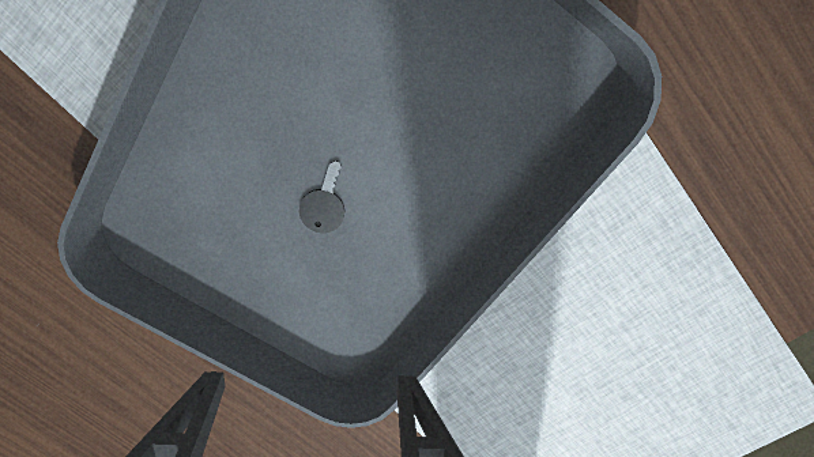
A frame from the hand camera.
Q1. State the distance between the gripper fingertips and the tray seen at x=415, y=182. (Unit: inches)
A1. 7.5 in

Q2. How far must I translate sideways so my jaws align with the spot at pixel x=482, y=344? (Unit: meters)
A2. 0.092 m to the right

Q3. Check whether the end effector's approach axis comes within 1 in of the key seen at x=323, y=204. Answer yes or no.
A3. no

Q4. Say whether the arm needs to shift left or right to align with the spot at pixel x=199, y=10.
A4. left

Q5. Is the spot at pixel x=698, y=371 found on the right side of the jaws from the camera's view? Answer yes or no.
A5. yes

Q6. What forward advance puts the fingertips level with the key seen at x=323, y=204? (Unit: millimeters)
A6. 182 mm

